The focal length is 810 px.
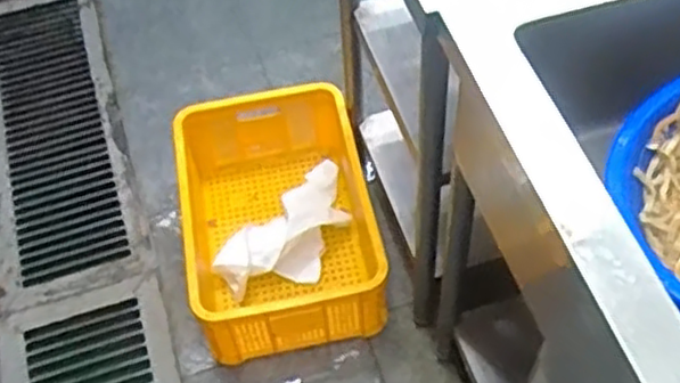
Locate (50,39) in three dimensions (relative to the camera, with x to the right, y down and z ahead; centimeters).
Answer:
(-69.5, -36.5, 194.1)

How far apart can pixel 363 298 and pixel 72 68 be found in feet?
3.175

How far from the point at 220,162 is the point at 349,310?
20.00 inches

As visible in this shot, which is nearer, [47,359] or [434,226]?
[434,226]

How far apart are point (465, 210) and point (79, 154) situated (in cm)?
109.3

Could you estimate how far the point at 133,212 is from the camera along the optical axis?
176.9cm

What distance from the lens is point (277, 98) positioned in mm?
1733

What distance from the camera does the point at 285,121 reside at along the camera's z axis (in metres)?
1.752

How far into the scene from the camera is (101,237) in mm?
1744

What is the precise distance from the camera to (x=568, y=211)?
2.328ft

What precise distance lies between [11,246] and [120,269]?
233mm

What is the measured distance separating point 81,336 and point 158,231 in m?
0.290

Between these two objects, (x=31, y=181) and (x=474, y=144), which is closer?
(x=474, y=144)

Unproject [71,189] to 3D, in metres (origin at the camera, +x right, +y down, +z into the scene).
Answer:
(-0.612, -0.004, 1.842)

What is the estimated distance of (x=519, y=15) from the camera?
2.906ft

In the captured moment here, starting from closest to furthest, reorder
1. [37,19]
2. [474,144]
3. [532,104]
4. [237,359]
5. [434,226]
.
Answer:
[532,104] → [474,144] → [434,226] → [237,359] → [37,19]

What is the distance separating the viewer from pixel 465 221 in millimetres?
1199

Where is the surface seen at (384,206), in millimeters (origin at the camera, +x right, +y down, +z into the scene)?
(89, 31, 1619)

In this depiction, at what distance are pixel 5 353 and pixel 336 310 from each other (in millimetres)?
654

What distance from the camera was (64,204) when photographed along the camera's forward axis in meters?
1.827

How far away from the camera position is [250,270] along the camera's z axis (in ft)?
5.182

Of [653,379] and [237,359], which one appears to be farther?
[237,359]

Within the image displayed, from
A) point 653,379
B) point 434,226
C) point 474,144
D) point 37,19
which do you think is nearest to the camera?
point 653,379
